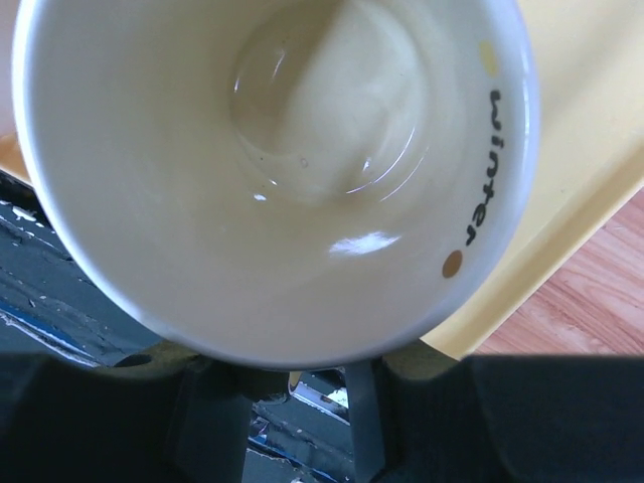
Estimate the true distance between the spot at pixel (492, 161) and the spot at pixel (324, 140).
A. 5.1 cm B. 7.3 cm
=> B. 7.3 cm
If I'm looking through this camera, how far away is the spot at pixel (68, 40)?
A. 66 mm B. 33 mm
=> A. 66 mm
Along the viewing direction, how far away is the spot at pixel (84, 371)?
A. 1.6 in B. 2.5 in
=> A. 1.6 in
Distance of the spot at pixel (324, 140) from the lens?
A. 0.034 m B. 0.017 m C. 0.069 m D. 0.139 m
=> D. 0.139 m
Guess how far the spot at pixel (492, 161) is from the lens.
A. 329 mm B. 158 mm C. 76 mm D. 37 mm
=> C. 76 mm
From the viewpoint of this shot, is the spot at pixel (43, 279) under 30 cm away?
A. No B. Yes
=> B. Yes
